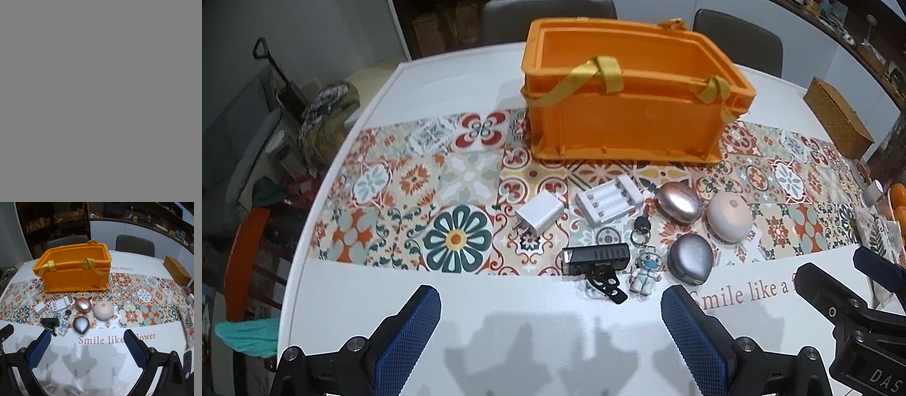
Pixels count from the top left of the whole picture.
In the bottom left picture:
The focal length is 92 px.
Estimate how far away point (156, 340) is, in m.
0.247
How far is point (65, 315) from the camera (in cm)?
33.4
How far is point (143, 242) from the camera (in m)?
0.533
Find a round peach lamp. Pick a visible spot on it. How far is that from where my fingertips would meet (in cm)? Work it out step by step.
Where the fingertips would meet: at (88, 330), depth ≈ 12.9 cm
Round peach lamp: at (104, 311), depth ≈ 29.7 cm
Forward = object depth - fingertip depth = 29.7 - 12.9 = 16.8 cm
Right of the fingertips ≈ 5.4 cm
Down from the fingertips ≈ -1.6 cm
Total distance = √(forward² + right² + down²) = √(16.8² + 5.4² + (-1.6)²) = 17.7 cm
